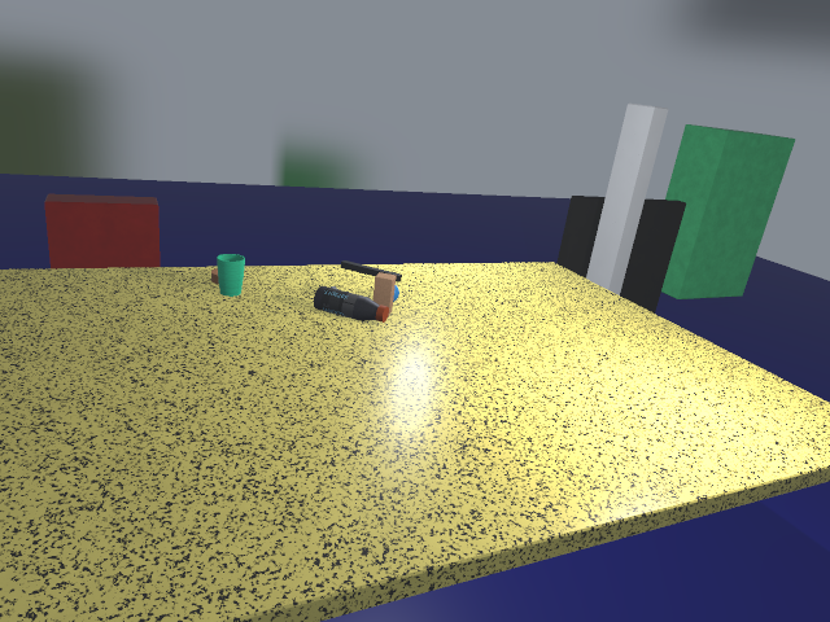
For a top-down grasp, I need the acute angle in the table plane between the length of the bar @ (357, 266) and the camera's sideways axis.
22 deg.
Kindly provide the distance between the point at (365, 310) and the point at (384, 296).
6 centimetres.
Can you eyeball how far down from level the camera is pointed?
21 deg.
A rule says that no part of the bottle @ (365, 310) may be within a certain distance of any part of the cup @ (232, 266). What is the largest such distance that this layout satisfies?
15 centimetres.
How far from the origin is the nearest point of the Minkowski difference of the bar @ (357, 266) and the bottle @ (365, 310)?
23 centimetres.
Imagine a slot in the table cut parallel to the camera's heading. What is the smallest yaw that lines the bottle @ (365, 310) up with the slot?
72 deg.
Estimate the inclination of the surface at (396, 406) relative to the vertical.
90 deg.
